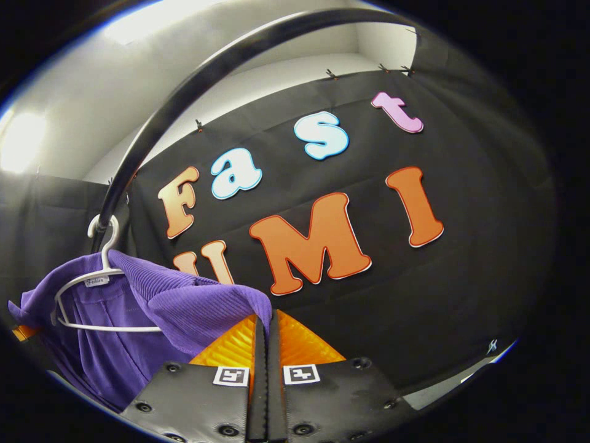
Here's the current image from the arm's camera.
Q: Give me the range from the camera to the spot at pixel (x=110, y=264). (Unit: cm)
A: About 17.3cm
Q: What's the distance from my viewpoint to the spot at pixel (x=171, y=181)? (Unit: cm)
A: About 84.9cm
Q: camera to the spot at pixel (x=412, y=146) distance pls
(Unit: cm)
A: About 68.7cm
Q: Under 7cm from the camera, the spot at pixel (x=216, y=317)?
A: No
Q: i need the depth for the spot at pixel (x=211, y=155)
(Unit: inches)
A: About 33.8in
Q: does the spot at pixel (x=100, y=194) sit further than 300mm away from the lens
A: Yes
